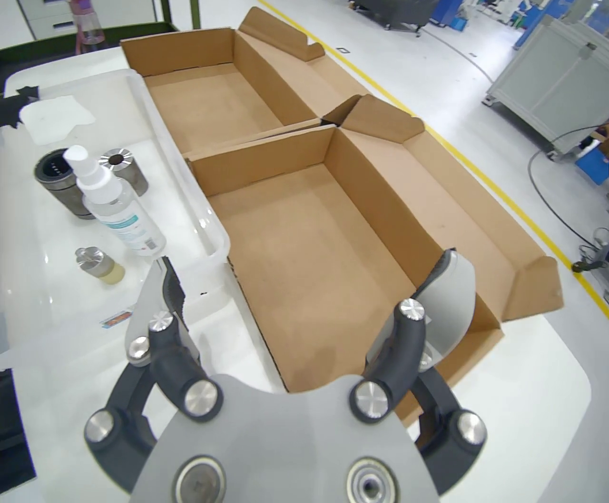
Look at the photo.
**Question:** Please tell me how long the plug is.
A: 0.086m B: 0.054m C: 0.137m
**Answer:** B: 0.054m

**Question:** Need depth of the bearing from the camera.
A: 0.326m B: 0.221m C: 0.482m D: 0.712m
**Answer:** B: 0.221m

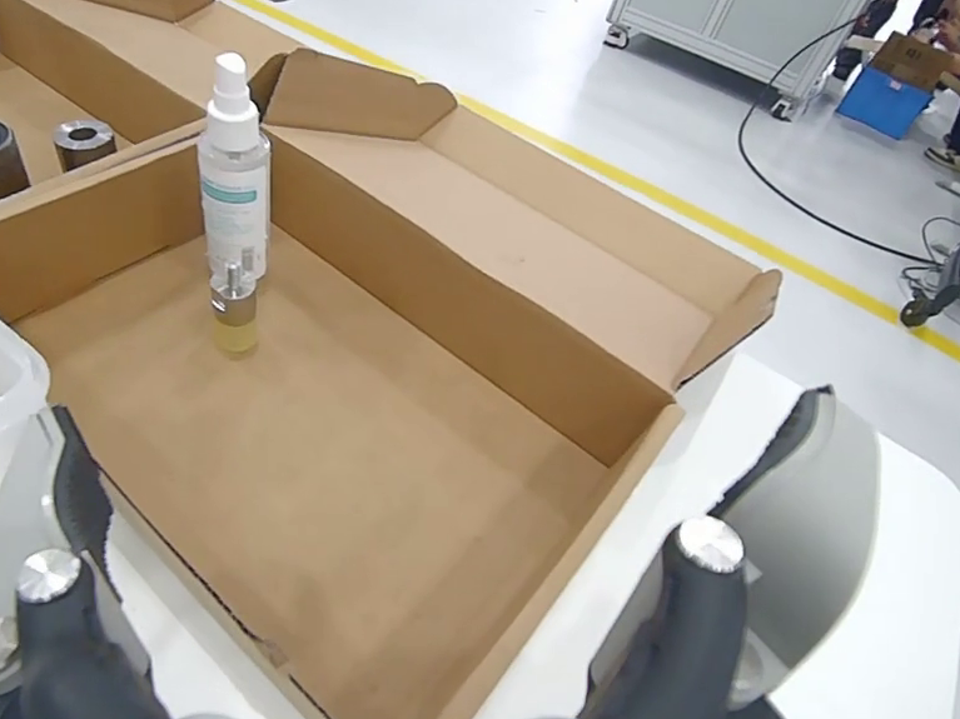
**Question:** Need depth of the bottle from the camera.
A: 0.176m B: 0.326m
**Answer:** B: 0.326m

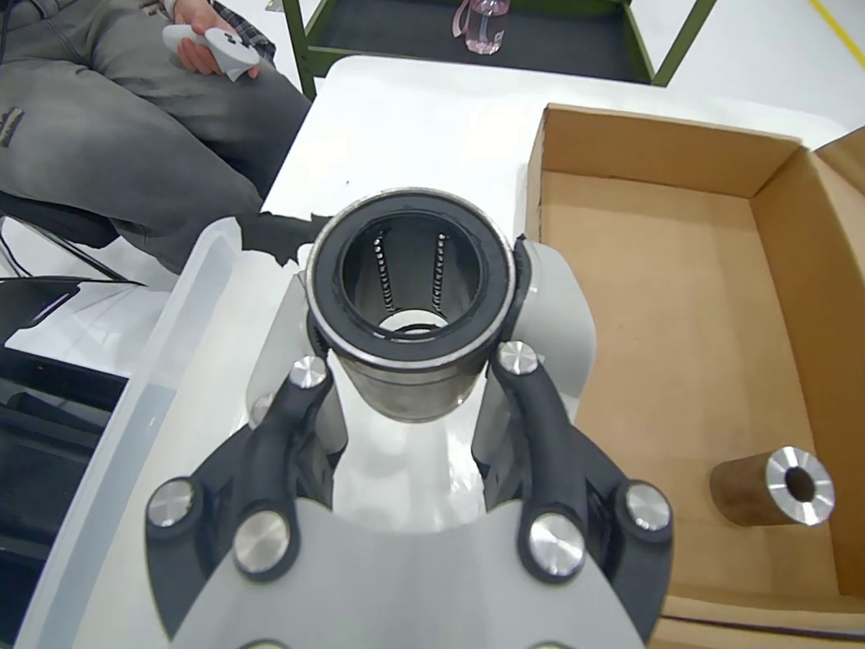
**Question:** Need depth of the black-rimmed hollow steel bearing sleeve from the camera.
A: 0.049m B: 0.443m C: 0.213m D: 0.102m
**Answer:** D: 0.102m

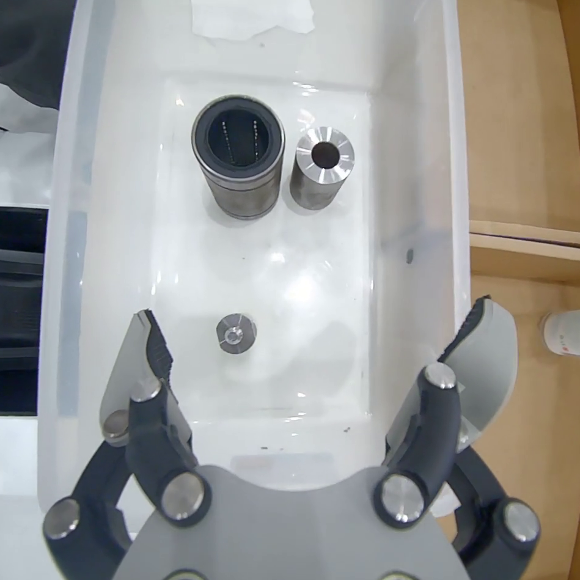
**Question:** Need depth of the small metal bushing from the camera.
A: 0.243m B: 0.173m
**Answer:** B: 0.173m

